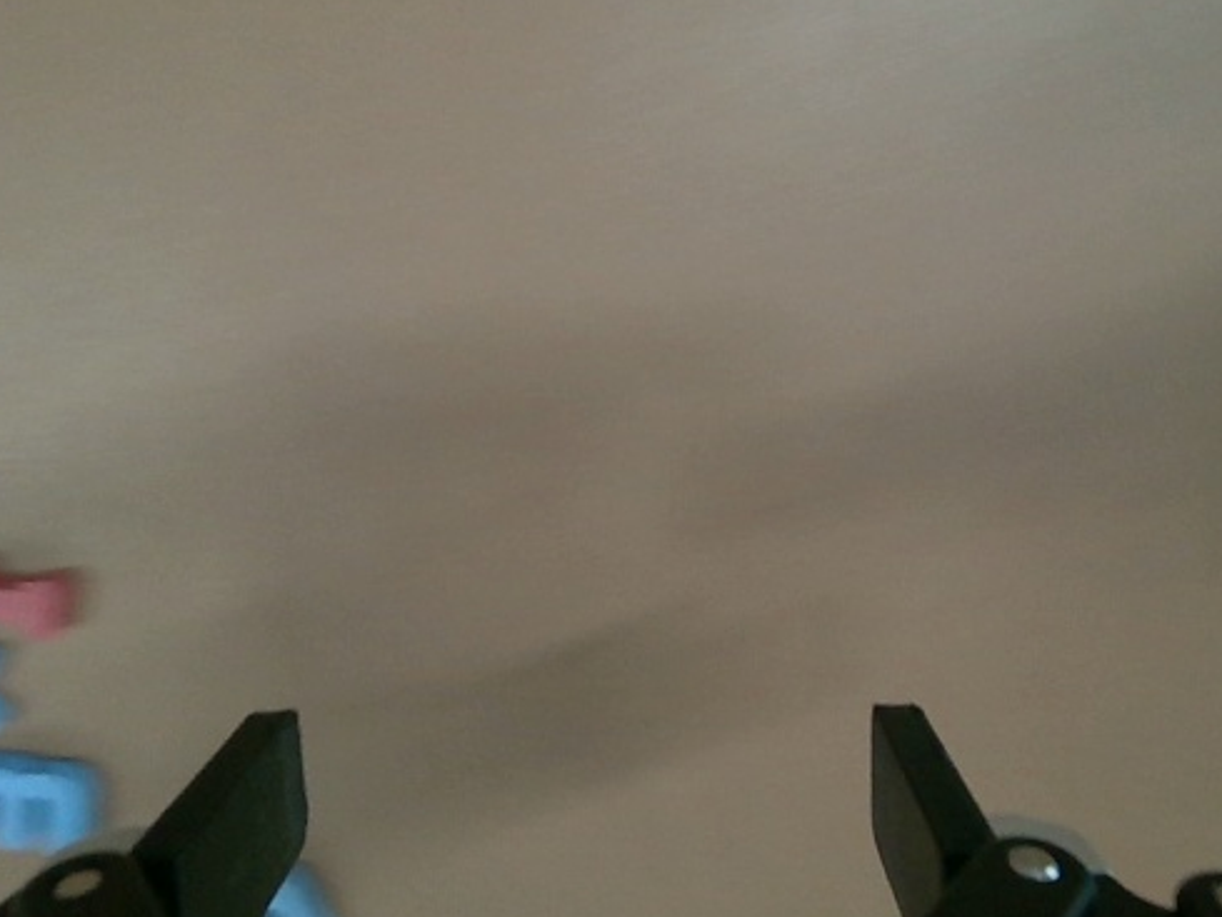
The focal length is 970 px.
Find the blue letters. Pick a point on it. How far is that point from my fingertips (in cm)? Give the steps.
Where the fingertips would meet: at (586, 725), depth ≈ 16.4 cm
Blue letters: at (13, 795), depth ≈ 25.8 cm
Ahead = object depth - fingertip depth = 25.8 - 16.4 = 9.4 cm
Right of the fingertips ≈ -16.1 cm
Down from the fingertips ≈ 5.4 cm
Straight-line distance = √(ahead² + right² + down²) = √(9.4² + (-16.1)² + 5.4²) = 19.4 cm
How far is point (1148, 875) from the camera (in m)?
0.270
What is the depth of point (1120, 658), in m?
0.259
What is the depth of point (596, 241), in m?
0.242
